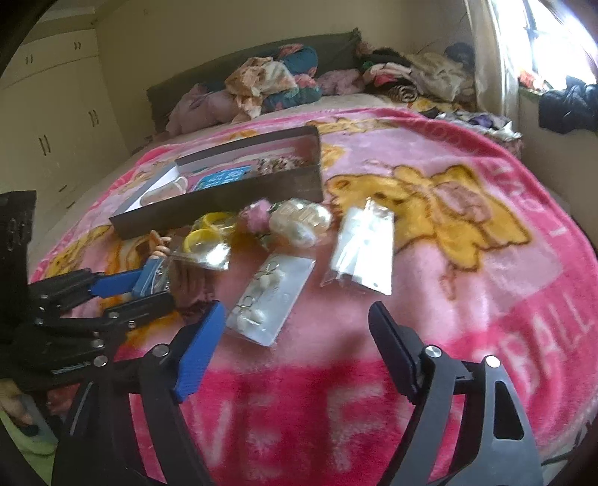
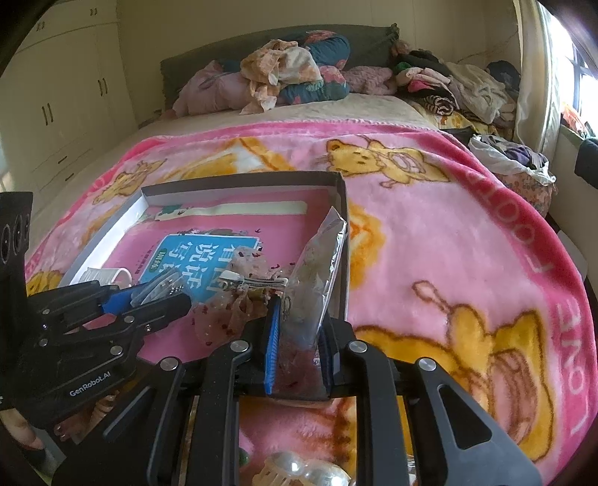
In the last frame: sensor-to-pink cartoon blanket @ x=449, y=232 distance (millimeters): 213
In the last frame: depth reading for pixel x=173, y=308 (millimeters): 129
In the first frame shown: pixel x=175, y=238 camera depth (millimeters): 209
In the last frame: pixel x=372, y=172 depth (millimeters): 321
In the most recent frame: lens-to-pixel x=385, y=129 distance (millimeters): 496
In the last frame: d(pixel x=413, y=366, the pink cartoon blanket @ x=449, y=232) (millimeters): 200
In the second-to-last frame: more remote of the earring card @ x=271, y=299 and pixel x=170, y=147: pixel x=170, y=147
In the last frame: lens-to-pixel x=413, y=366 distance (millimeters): 67
